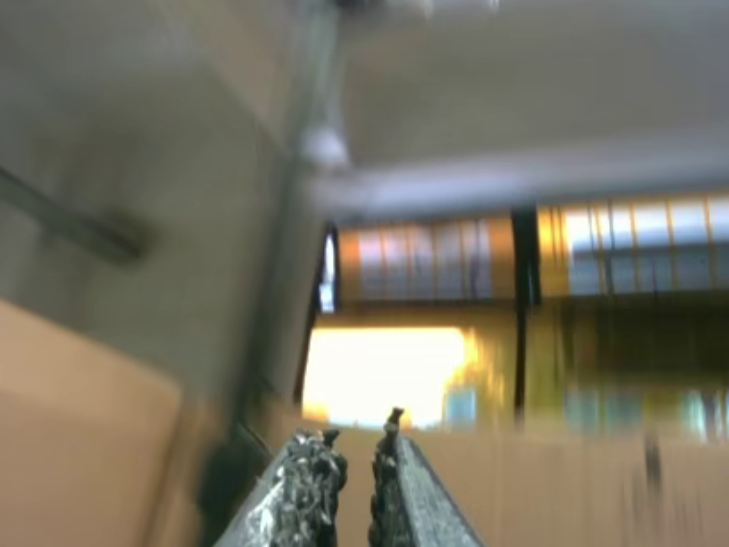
The camera sees the point at <330, 212> at a depth of 3.4 m.
The scene depth at the point at <102, 398> is 1.2 m.
In camera coordinates, the point at <129, 168> has a depth of 4.2 m.
The point at <188, 285> sits 3.6 m from the camera.
